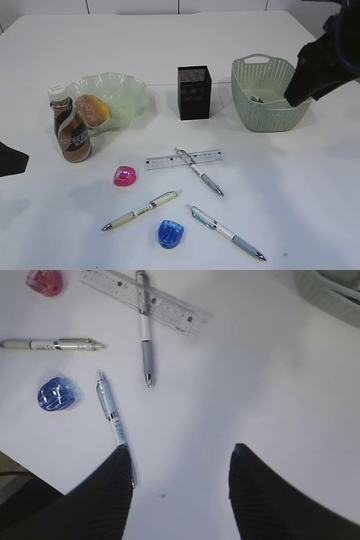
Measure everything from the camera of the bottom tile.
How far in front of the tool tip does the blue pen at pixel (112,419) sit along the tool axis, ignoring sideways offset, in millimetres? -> Around 197 mm to go.
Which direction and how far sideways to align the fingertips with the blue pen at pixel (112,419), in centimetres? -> It comes to 7.7 cm left.
